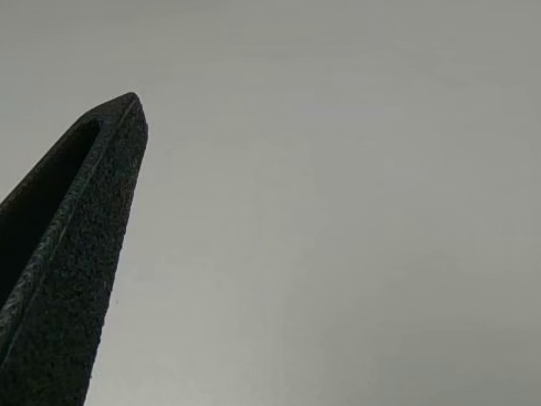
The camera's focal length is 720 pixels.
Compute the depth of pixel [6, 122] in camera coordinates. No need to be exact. 36 cm
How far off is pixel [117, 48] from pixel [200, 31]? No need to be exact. 4 cm
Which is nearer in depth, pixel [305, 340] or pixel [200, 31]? pixel [305, 340]
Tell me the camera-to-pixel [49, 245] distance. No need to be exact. 9 cm
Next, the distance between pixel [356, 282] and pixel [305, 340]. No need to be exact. 3 cm
